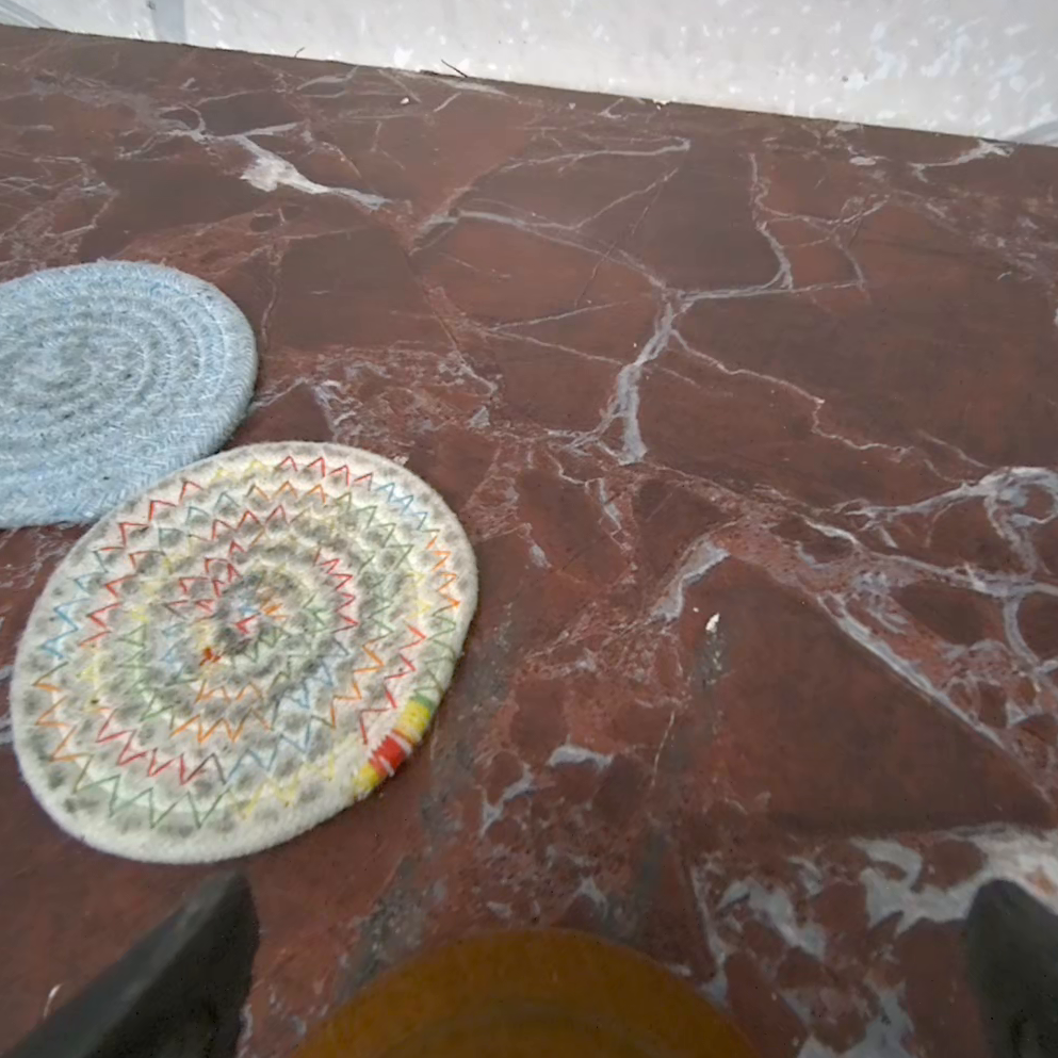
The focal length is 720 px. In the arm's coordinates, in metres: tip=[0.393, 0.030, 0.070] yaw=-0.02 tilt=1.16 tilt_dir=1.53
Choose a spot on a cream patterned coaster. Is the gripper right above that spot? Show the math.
Cream patterned coaster: pixel (246, 631)
Where the gripper would land: (576, 981)
Error right in the image ≈ -0.081 m
Error up in the image ≈ 0.068 m
Image right, in the arm's axes = (cos(yaw), sin(yaw)) = (cos(-0.02), sin(-0.02)) = (1.000, -0.020)
Image up, in the arm's axes = (-sin(yaw), cos(yaw)) = (0.020, 1.000)
Move = error right · image right + error up · image up = -0.081 · (1.000, -0.020) + 0.068 · (0.020, 1.000) = (-0.080, 0.070) m
New position = tip + move = (0.393, 0.030) + (-0.080, 0.070) = (0.313, 0.100) m
Distance to move = √((-0.080)² + 0.070²) = 0.106 m
Lined up (within 0.02 m)? 0.106 ≥ 0.02, so no
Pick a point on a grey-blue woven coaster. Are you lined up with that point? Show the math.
Grey-blue woven coaster: pixel (83, 377)
Where the gripper would land: (576, 981)
Error right in the image ≈ -0.154 m
Error up in the image ≈ 0.149 m
Image right, in the arm's axes = (cos(yaw), sin(yaw)) = (cos(-0.02), sin(-0.02)) = (1.000, -0.020)
Image up, in the arm's axes = (-sin(yaw), cos(yaw)) = (0.020, 1.000)
Move = error right · image right + error up · image up = -0.154 · (1.000, -0.020) + 0.149 · (0.020, 1.000) = (-0.151, 0.152) m
New position = tip + move = (0.393, 0.030) + (-0.151, 0.152) = (0.242, 0.182) m
Distance to move = √((-0.151)² + 0.152²) = 0.214 m
Lined up (within 0.02 m)? 0.214 ≥ 0.02, so no
